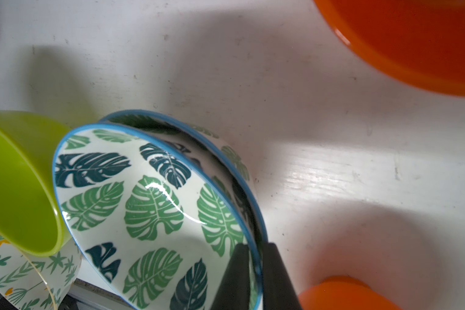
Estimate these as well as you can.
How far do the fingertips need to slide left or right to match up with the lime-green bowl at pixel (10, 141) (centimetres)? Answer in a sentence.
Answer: I'd say 15.2 cm left.
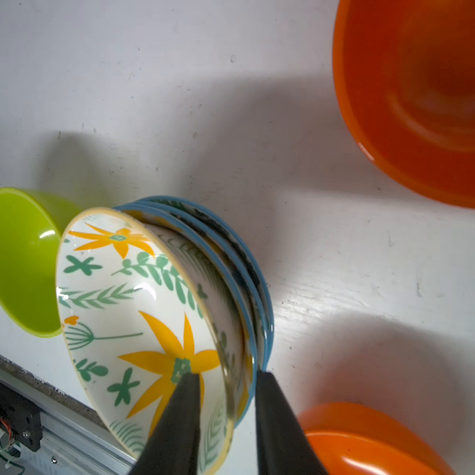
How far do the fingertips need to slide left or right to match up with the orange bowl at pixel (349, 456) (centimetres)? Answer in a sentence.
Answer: I'd say 8.0 cm right.
